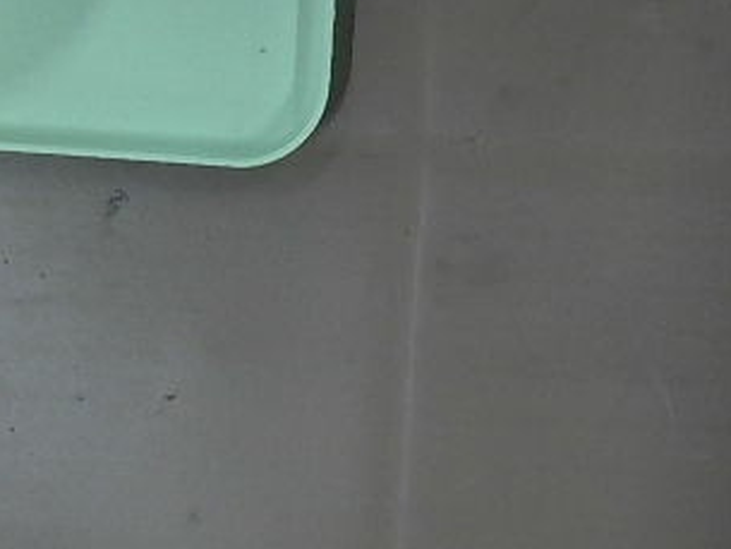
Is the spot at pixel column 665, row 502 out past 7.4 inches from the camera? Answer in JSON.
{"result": true}
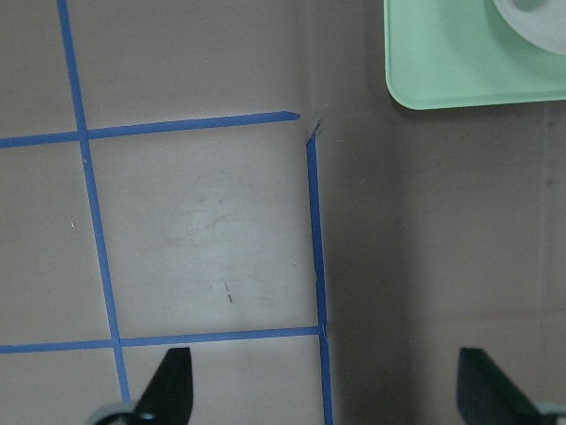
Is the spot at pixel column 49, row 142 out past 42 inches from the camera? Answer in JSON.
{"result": false}
